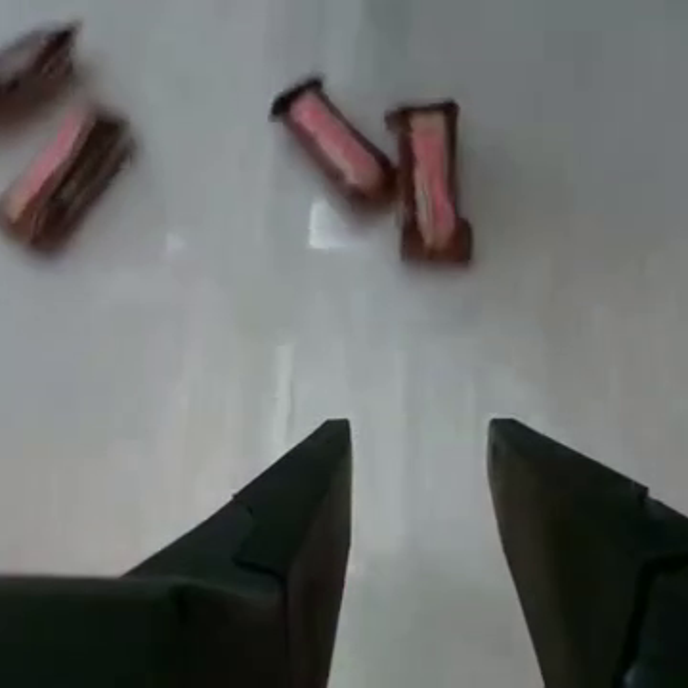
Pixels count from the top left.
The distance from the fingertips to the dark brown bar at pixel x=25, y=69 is 369 millimeters.
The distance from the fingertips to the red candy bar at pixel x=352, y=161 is 257 millimeters.
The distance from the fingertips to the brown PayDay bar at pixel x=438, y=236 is 224 millimeters.
